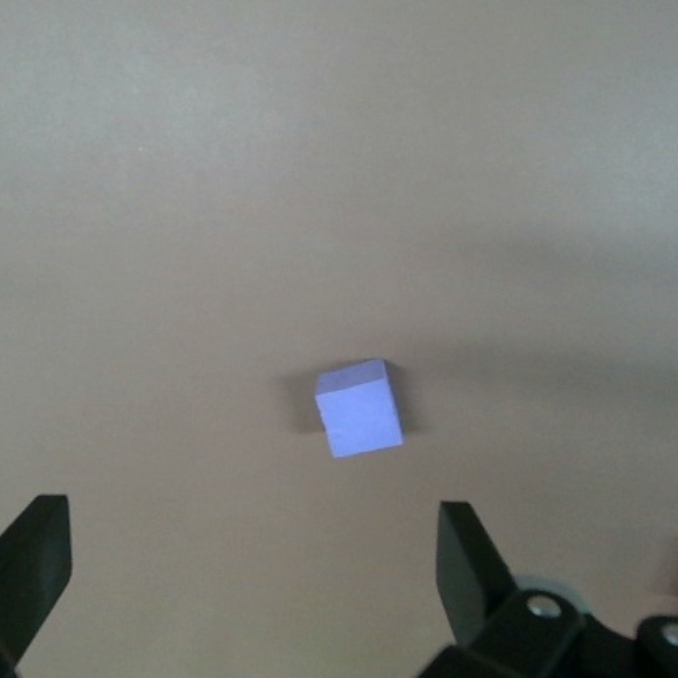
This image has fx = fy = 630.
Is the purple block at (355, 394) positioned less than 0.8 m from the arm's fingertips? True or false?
True.
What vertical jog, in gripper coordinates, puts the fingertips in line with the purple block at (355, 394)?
Down by 0.048 m.
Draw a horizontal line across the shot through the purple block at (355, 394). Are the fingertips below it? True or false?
True.
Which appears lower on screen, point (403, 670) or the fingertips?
Point (403, 670).
